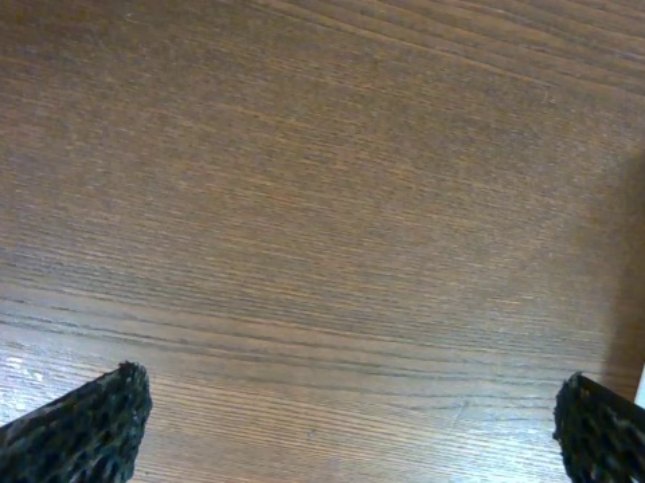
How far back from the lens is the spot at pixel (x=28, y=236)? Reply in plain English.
That's 0.210 m.
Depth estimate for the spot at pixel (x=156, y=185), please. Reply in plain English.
Depth: 0.206 m.
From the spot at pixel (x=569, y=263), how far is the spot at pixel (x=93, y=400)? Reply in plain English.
I get 0.206 m.
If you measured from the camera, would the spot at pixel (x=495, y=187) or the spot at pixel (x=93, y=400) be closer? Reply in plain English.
The closer one is the spot at pixel (x=93, y=400).
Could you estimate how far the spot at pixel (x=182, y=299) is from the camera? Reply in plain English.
It's about 0.212 m away.
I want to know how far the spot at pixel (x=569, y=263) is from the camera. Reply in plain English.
Around 0.206 m.
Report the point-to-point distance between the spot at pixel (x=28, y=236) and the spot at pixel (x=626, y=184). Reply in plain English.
Estimated: 0.284 m.
